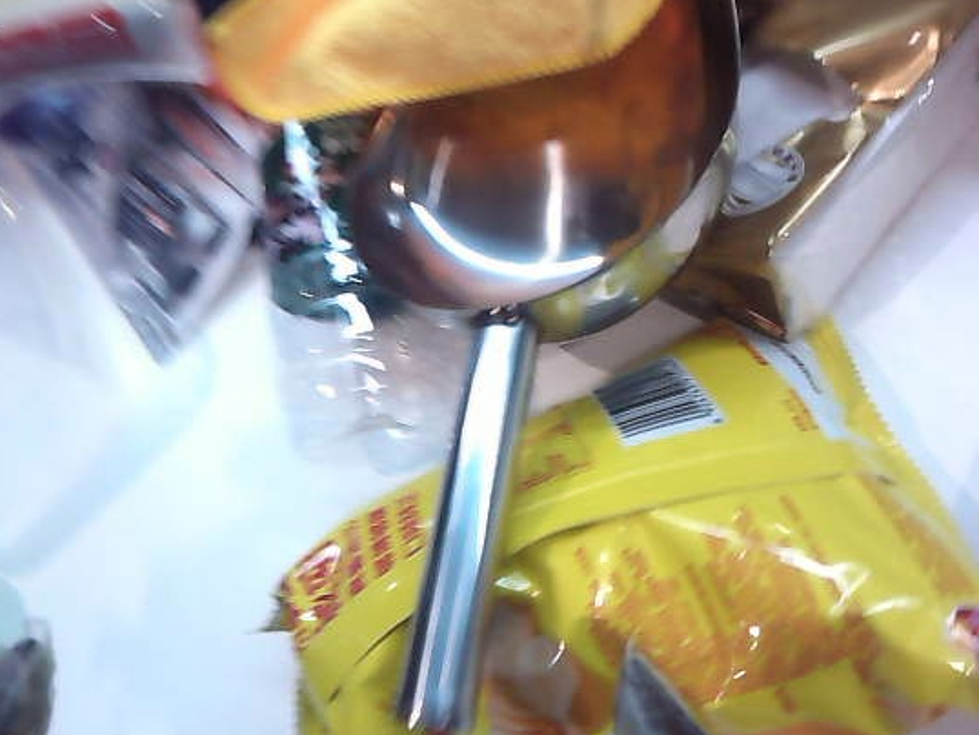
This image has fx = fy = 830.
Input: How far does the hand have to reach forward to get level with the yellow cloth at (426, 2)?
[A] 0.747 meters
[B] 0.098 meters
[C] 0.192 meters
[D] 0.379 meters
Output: C
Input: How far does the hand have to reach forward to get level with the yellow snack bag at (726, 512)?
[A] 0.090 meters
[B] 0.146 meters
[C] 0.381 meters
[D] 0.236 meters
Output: A
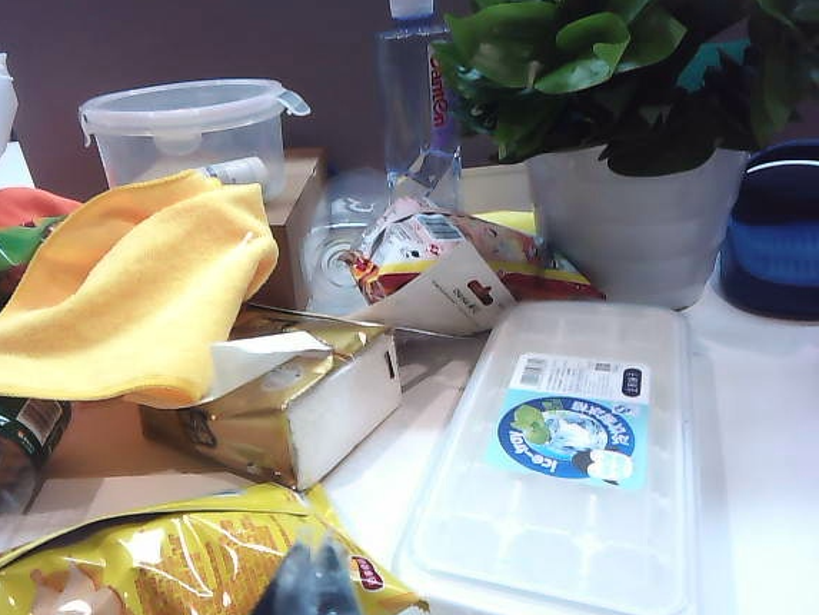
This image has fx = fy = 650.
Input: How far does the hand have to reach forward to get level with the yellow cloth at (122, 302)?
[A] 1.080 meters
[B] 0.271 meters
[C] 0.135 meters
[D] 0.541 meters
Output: B
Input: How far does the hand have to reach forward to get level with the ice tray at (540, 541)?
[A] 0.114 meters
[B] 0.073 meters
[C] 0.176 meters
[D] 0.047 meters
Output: A
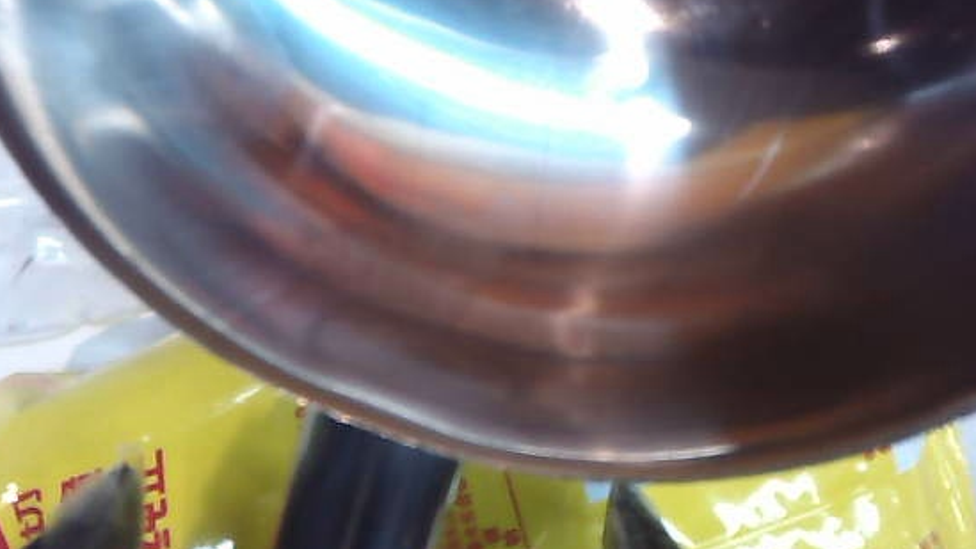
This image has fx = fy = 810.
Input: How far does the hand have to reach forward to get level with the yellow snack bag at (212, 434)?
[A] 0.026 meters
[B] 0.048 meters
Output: A
